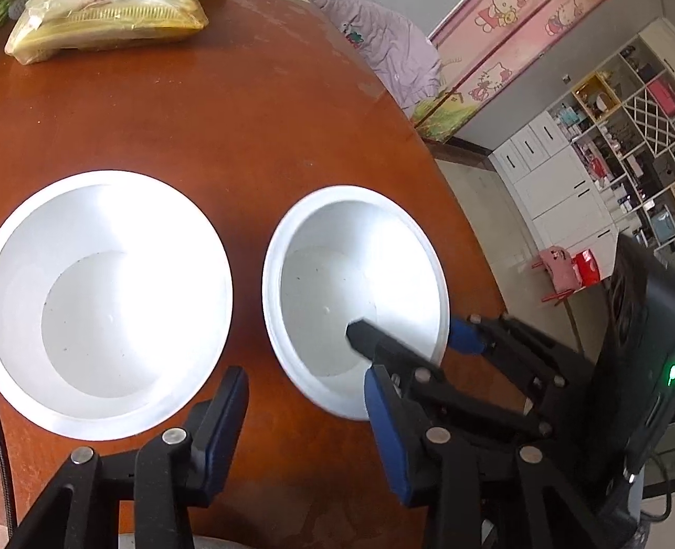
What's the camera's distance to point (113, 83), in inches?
approx. 7.3 in
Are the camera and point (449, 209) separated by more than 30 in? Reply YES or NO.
NO
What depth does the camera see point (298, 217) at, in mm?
approx. 149 mm
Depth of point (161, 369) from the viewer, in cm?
approx. 13.2 cm
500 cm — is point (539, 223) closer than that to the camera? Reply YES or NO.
YES
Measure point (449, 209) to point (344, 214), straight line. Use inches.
approx. 8.2 in
